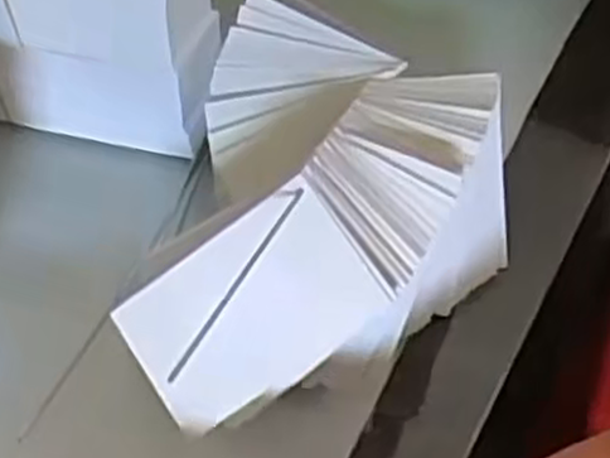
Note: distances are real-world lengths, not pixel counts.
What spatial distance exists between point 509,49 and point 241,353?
50.8cm

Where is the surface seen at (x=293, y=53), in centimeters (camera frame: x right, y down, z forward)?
(-0.8, -9.6, 53.6)

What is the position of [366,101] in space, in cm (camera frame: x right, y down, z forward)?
(2.9, -6.2, 48.1)

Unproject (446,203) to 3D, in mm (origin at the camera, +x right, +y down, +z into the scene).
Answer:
(60, -10, 424)

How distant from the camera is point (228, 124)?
517 mm

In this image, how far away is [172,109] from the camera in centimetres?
55.2

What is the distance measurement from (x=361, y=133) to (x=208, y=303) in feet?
0.37

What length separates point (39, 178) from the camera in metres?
0.58

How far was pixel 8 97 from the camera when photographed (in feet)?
1.90

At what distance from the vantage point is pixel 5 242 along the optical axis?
0.60 meters

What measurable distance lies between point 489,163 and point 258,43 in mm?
152

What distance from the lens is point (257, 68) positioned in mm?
532

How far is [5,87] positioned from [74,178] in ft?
0.23

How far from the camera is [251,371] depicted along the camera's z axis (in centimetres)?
39.8

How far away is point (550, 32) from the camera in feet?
2.64

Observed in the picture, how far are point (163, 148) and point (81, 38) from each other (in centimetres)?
8.1

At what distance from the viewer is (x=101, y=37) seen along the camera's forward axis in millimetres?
528
